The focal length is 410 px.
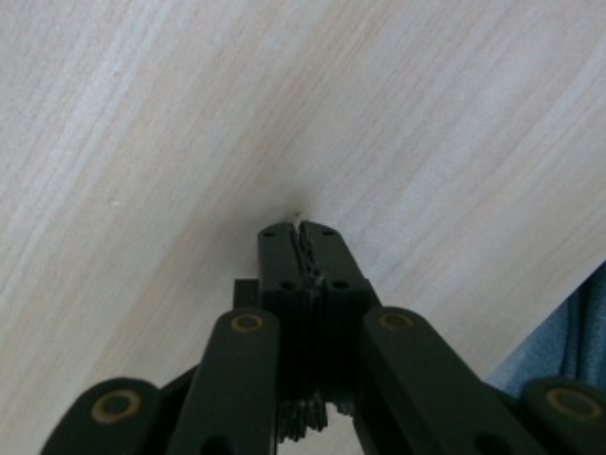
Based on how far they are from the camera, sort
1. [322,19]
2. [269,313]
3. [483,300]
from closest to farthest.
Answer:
[269,313], [322,19], [483,300]

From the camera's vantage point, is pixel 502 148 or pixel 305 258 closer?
pixel 305 258

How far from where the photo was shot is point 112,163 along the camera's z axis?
0.331 ft

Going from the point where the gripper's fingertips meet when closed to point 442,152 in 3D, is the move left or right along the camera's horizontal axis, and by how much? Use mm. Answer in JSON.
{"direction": "right", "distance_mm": 39}

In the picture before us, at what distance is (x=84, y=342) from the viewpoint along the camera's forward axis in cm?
11.7

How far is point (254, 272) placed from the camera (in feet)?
0.387

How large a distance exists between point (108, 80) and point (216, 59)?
0.087 ft

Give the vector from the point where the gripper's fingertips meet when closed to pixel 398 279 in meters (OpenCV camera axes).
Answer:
(0.030, 0.008, 0.013)

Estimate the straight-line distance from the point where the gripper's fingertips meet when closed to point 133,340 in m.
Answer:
0.057

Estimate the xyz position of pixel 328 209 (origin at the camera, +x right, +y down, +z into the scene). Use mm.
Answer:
(7, -5, 115)

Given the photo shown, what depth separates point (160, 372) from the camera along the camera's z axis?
125mm

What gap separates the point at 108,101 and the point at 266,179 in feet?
0.142

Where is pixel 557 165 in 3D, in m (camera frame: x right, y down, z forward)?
(0.071, -0.017, 0.122)

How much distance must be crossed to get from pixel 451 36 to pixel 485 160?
0.034 metres

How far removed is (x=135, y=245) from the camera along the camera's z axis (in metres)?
0.110

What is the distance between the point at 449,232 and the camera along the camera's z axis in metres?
0.124

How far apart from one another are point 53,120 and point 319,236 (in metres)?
0.070

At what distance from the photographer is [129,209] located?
0.106 m

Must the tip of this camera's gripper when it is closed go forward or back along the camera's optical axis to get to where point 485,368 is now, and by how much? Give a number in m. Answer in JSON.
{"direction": "forward", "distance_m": 0.031}

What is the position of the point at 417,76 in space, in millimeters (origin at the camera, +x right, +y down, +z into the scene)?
(28, -38, 106)

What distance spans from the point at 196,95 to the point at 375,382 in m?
0.076

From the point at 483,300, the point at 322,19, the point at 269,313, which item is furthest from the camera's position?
the point at 483,300

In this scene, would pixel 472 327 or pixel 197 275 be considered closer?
pixel 197 275

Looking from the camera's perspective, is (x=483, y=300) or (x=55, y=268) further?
(x=483, y=300)

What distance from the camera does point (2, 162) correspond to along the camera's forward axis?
3.79 inches

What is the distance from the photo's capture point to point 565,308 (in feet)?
0.727

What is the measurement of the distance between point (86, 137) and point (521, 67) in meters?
0.112
